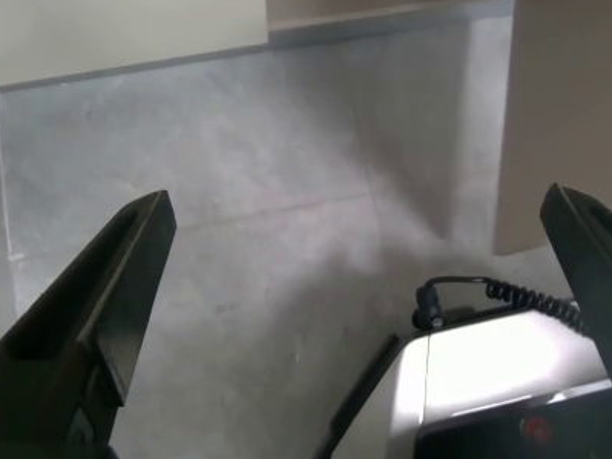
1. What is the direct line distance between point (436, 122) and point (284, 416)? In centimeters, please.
Estimated: 51.5 centimeters.
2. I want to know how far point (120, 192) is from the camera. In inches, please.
Its depth is about 29.9 inches.
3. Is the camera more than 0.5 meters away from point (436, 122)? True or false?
true
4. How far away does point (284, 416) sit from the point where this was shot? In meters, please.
The depth is 0.713 meters.
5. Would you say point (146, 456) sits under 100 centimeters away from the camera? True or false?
true
